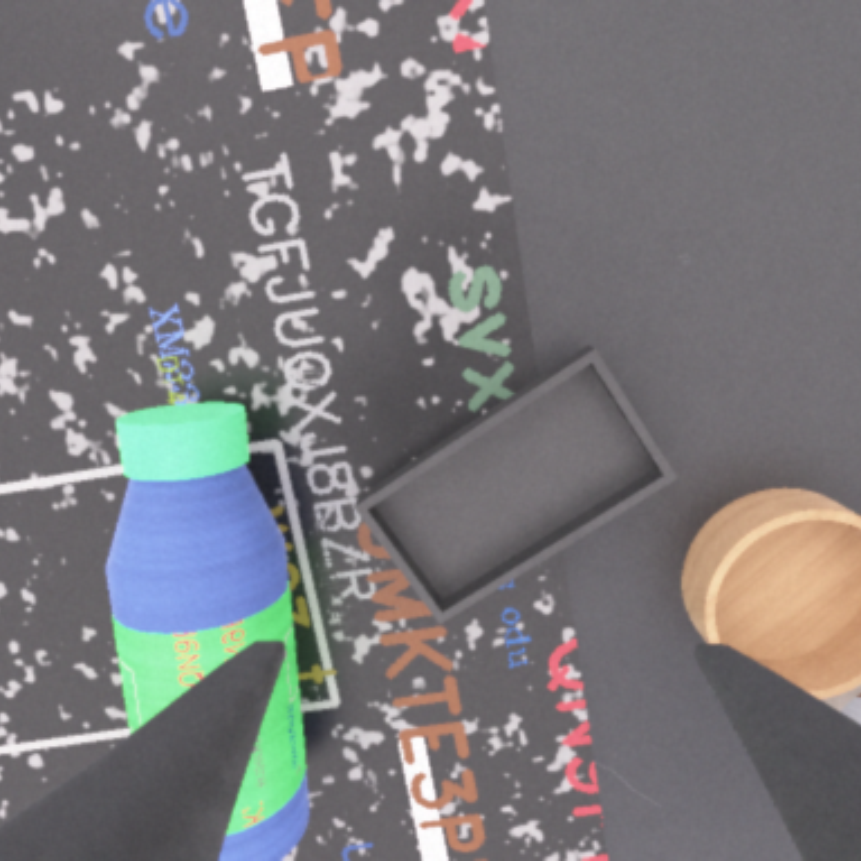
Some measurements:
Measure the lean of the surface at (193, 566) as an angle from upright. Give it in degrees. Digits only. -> 63
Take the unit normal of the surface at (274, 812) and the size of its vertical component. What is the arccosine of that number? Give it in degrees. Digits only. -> 53
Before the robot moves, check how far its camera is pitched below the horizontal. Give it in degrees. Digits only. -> 78
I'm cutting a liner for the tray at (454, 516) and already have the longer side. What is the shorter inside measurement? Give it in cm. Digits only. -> 4
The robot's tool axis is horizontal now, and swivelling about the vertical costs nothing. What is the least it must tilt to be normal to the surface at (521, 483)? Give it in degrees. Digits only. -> 90
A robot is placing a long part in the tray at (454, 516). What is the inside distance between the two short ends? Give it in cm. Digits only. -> 7
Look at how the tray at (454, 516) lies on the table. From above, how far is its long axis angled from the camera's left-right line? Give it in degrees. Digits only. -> 34
